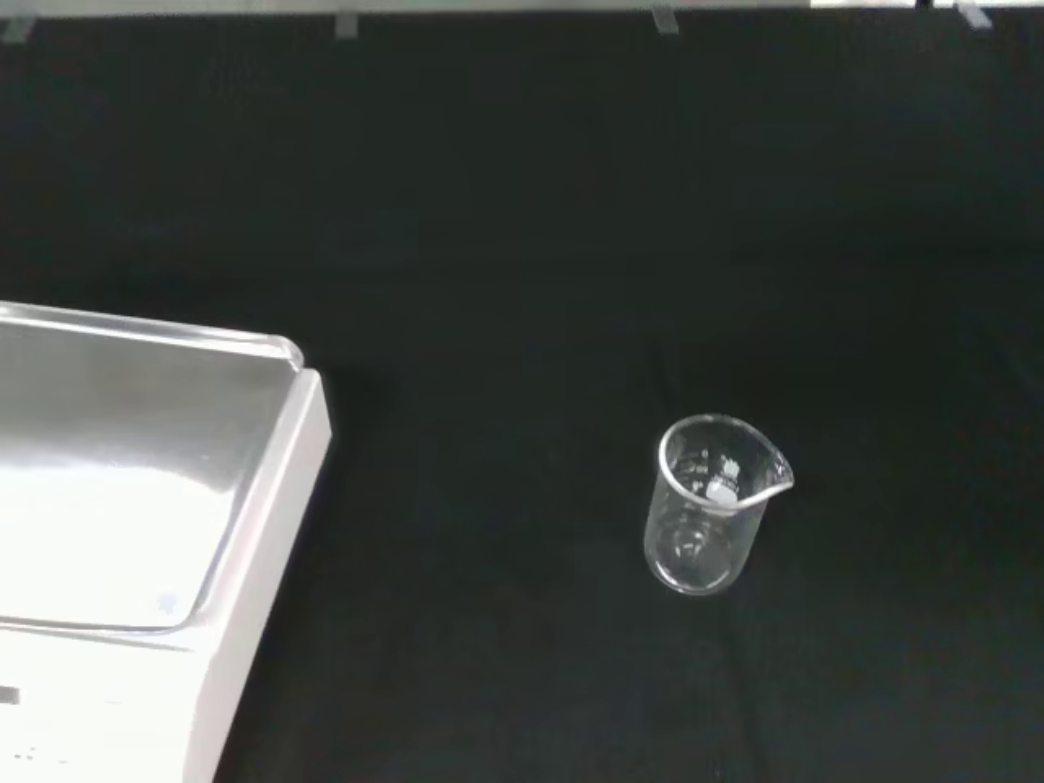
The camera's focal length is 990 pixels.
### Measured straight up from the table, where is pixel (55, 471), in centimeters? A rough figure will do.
7 cm.

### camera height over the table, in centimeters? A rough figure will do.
42 cm.

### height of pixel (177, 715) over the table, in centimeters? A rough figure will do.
5 cm.

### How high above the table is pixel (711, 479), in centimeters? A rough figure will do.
4 cm.

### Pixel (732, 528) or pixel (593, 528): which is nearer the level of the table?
Pixel (593, 528).

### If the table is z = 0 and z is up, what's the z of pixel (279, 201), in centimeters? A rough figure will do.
0 cm.

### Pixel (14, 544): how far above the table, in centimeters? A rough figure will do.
7 cm.

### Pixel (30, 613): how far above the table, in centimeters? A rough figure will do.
6 cm.

